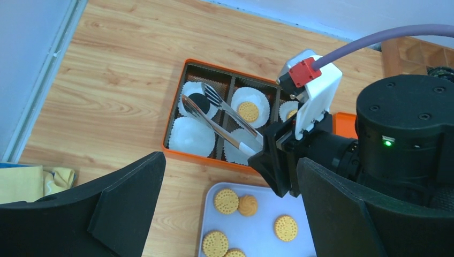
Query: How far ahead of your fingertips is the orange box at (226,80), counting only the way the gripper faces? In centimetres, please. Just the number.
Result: 32.9
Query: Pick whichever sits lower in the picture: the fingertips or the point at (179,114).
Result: The fingertips.
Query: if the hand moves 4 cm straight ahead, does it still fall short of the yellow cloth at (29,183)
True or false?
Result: True.
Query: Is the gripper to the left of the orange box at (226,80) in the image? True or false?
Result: False.
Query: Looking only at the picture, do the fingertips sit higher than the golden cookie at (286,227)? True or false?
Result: True.
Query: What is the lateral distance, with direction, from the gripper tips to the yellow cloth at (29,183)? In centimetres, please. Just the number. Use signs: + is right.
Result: -31.2
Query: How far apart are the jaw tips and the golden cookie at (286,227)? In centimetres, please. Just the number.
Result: 36.6
